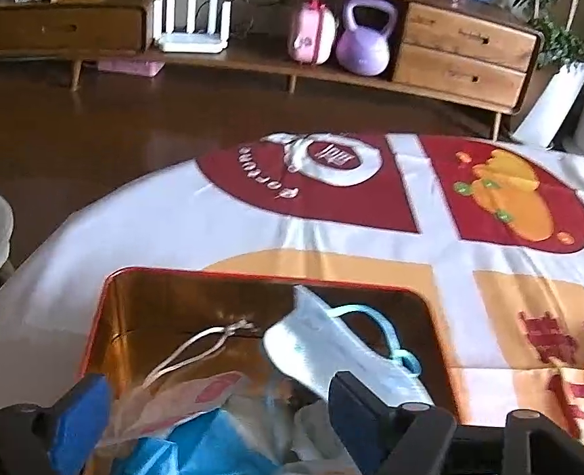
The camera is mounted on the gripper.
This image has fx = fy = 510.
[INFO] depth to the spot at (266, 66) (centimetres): 165.0
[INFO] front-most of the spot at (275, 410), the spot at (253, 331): spot at (275, 410)
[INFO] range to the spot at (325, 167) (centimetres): 50.4
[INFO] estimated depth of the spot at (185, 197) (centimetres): 43.2
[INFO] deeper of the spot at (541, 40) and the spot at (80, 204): spot at (541, 40)
